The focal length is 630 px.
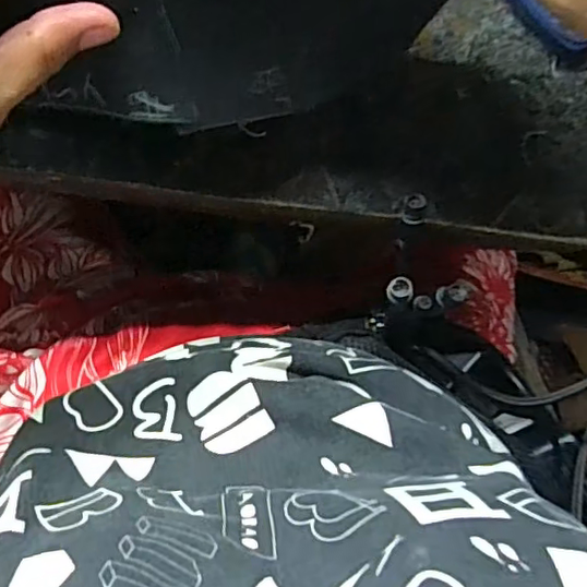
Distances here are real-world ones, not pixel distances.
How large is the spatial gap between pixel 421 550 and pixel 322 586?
0.121 feet

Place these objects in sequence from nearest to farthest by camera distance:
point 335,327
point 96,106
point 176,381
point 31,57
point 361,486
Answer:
point 31,57, point 96,106, point 361,486, point 176,381, point 335,327

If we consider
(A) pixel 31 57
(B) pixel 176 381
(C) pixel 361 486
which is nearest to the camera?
(A) pixel 31 57

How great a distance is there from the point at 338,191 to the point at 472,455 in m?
0.139

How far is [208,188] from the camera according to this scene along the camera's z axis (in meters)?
0.304

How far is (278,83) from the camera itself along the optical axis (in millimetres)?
257

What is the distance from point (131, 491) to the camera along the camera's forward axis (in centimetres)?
26.9

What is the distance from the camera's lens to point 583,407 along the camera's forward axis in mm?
964

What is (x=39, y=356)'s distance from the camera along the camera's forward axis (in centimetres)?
41.1

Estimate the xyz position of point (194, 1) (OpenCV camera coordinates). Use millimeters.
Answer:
(-35, -102, 215)

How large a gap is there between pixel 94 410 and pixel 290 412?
0.330 feet

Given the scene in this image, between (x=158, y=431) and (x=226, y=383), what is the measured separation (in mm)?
42

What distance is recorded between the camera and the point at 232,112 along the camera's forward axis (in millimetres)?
253

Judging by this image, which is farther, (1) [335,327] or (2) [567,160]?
(1) [335,327]

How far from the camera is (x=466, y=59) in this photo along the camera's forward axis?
0.339 meters

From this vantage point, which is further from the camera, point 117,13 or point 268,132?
point 268,132

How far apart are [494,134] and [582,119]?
49 mm

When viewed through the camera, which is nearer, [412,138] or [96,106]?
[96,106]

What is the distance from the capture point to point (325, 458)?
30.8 centimetres

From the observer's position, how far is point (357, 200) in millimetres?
324

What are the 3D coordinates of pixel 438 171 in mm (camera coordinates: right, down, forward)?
(69, -62, 335)

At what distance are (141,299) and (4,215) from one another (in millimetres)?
135

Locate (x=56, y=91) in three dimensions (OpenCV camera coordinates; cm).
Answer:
(-9.2, -7.8, 22.8)
